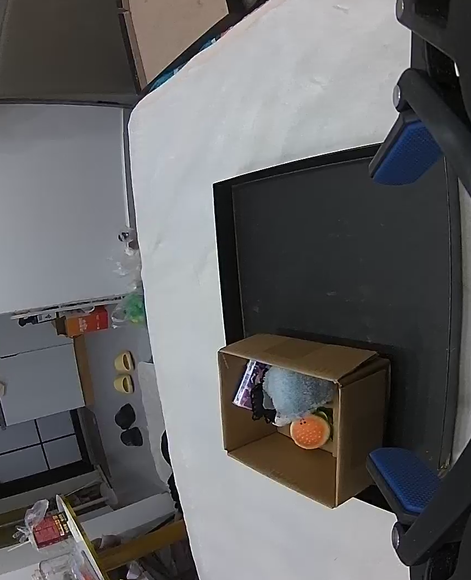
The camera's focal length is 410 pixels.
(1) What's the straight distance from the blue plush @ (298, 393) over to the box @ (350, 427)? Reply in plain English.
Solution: Around 8 cm, point to point.
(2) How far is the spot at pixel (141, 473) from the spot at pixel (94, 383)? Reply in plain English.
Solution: Just about 78 cm.
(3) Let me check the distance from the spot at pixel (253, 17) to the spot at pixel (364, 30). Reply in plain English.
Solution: They're about 21 cm apart.
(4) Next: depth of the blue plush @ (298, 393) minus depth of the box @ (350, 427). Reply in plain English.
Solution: Looks like 6 cm.
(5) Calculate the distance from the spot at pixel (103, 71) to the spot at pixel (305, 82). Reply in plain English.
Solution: approx 61 cm
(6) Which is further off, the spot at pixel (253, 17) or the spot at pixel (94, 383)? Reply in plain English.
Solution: It's the spot at pixel (94, 383).
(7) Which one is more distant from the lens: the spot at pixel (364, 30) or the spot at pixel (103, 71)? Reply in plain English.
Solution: The spot at pixel (103, 71) is deeper.
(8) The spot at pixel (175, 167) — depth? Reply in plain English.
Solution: Approximately 75 cm.
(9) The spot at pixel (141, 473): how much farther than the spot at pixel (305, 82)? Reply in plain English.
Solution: Estimated 194 cm.
